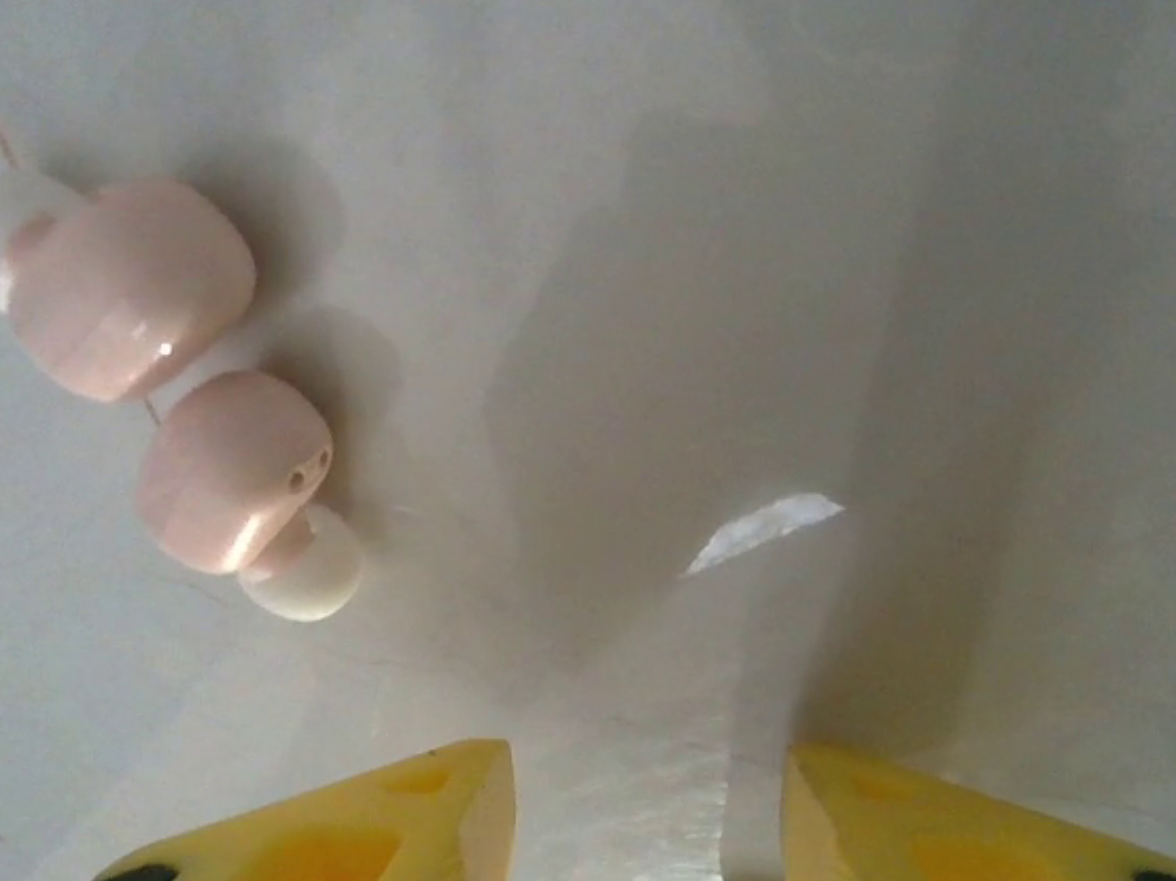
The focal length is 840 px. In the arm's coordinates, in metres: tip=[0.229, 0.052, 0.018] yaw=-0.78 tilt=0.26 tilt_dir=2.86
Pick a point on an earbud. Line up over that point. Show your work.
Earbud: at (119, 281)
Where the gripper would land: (659, 744)
Offset right in the image ≈ -0.042 m
Offset up in the image ≈ 0.058 m
Image right, in the arm's axes = (cos(yaw), sin(yaw)) = (cos(-0.78), sin(-0.78)) = (0.711, -0.703)
Image up, in the arm's axes = (-sin(yaw), cos(yaw)) = (0.703, 0.711)
Move = offset right × image right + offset up × image up = -0.042 × (0.711, -0.703) + 0.058 × (0.703, 0.711) = (0.011, 0.071) m
New position = tip + move = (0.229, 0.052) + (0.011, 0.071) = (0.240, 0.123) m
Distance to move = √(0.011² + 0.071²) = 0.072 m
Lined up to begin with (within 0.02 m)? 0.072 ≥ 0.02, so no
